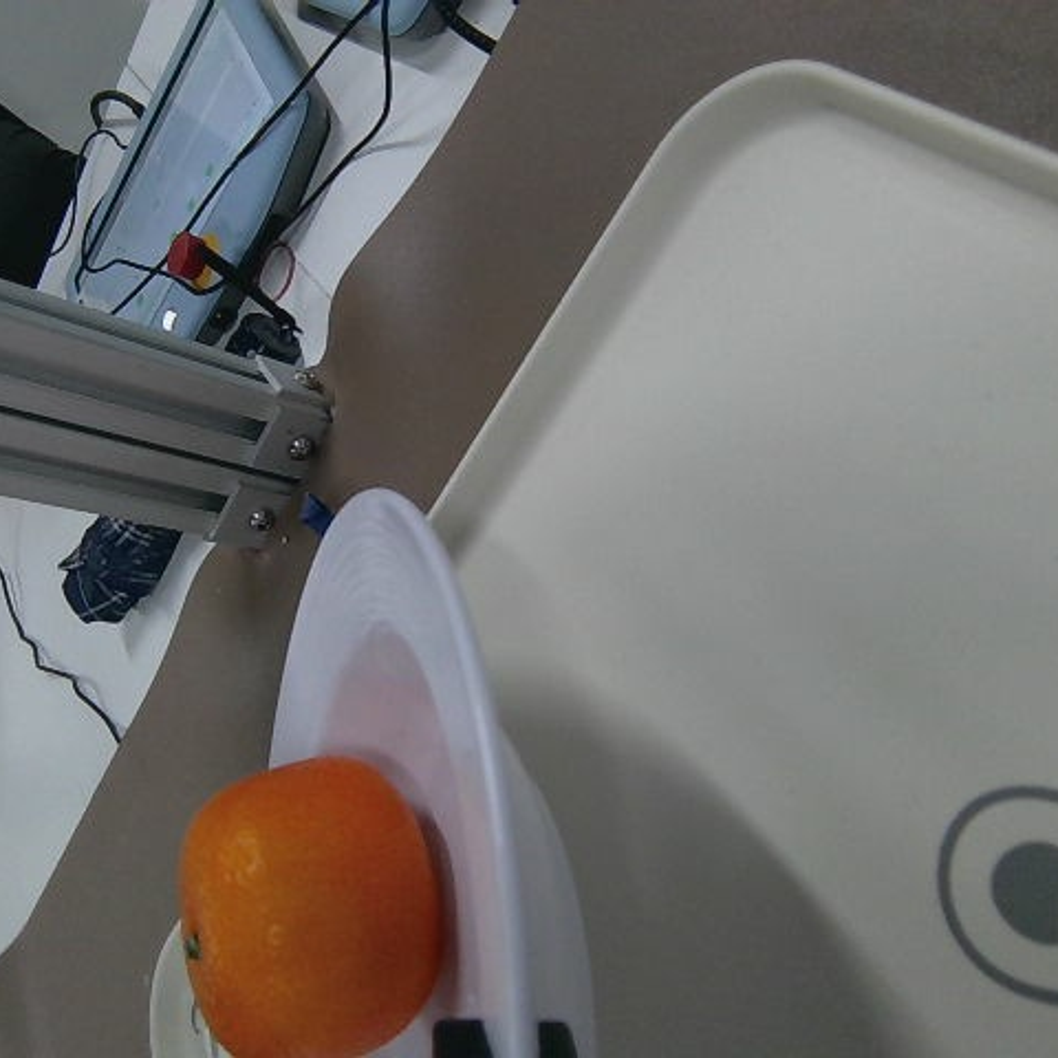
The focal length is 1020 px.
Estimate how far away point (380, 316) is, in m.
0.363
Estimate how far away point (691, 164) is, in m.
0.260
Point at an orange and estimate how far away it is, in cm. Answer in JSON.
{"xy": [309, 876], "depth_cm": 18.1}
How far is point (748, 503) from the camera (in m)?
0.236
